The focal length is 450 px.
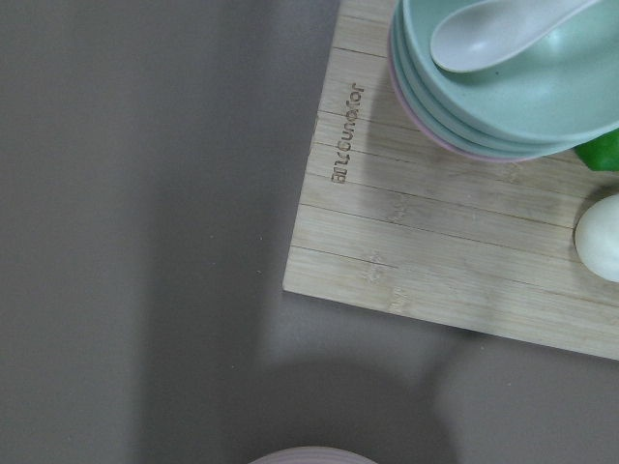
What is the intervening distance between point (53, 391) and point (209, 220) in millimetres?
185

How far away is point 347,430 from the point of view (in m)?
0.344

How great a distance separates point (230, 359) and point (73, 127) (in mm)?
213

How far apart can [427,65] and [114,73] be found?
0.241 meters

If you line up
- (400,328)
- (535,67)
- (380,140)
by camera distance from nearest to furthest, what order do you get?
1. (535,67)
2. (380,140)
3. (400,328)

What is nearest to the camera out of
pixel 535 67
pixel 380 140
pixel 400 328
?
pixel 535 67

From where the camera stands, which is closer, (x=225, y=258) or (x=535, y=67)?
(x=535, y=67)

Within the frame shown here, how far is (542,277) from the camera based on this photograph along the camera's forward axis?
317mm

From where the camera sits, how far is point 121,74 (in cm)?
33.4

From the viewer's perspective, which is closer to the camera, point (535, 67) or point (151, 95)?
point (535, 67)

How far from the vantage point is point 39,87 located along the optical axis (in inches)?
13.27

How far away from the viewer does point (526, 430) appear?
0.338 m

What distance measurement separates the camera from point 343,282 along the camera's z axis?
0.322 m

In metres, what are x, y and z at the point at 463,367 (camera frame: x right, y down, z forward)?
(0.115, 0.103, 0.336)

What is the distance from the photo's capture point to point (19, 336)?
1.148 ft

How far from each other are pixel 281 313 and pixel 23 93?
258mm

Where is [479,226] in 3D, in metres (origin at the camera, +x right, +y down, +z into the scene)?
(0.119, -0.003, 0.316)

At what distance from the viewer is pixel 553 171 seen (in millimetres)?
312

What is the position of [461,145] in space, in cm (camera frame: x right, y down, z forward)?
(8.2, -4.6, 24.2)

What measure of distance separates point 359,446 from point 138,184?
0.860 ft

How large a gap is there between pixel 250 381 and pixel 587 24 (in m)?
0.318

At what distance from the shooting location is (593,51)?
0.242 m

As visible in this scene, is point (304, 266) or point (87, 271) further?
point (87, 271)
